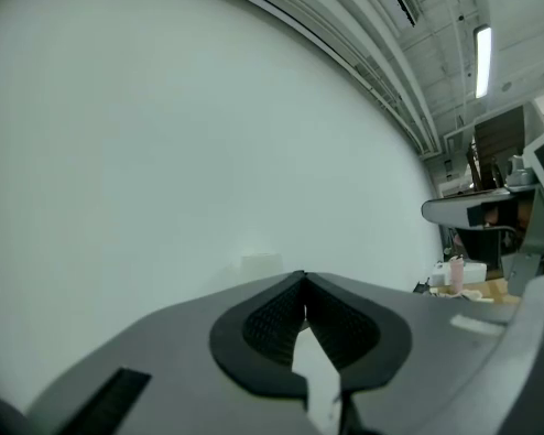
Of the point at (x=328, y=73) and the point at (x=430, y=75), the more distant from the viewpoint is the point at (x=430, y=75).
Of the point at (x=274, y=193) and the point at (x=379, y=126), the more distant from the viewpoint is the point at (x=379, y=126).
Of the point at (x=235, y=158) and the point at (x=367, y=109), the more distant from the viewpoint is the point at (x=367, y=109).
From the viewpoint of this photo, the point at (x=408, y=154) is 173.0 cm away.
Taking depth into account, the point at (x=328, y=73) and the point at (x=408, y=154) are 175.1 cm apart.
